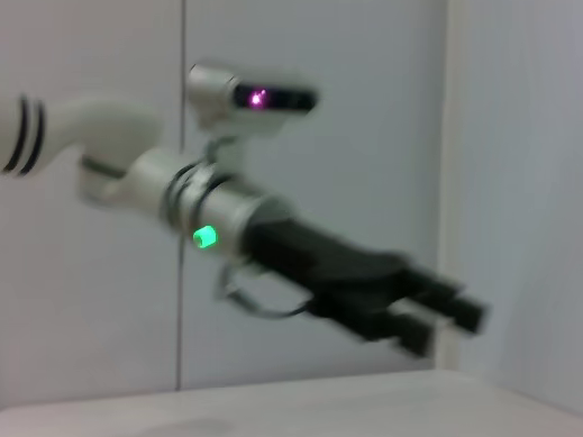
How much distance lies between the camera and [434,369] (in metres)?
0.928

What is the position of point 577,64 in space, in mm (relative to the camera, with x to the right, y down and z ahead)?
(296, -159, 705)

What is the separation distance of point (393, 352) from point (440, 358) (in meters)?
0.073

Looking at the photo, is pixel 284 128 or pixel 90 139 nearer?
pixel 90 139

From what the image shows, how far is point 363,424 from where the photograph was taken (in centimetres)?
68.5

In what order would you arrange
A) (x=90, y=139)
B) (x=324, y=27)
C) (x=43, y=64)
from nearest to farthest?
(x=90, y=139) → (x=43, y=64) → (x=324, y=27)

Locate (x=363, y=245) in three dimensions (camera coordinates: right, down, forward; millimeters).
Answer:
(92, 35, 869)

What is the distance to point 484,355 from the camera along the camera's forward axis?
857 millimetres

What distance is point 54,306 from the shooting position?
72.0 cm

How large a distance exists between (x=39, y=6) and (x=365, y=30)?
371mm

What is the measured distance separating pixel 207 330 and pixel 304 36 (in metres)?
0.364

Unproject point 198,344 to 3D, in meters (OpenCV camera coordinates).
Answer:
(-0.108, 0.146, 0.790)

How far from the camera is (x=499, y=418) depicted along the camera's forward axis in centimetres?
71.6

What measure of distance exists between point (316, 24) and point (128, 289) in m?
0.376

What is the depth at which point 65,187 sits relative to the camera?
2.346ft

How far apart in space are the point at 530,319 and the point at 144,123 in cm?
50.3

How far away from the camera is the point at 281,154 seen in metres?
0.809

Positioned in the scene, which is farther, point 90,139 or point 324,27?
point 324,27

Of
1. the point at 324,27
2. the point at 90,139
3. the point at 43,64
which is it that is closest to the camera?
the point at 90,139

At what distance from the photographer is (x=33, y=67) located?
69.3 centimetres

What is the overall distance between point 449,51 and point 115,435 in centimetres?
61.0

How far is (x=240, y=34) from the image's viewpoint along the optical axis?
2.539ft

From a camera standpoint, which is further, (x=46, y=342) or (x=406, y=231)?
(x=406, y=231)
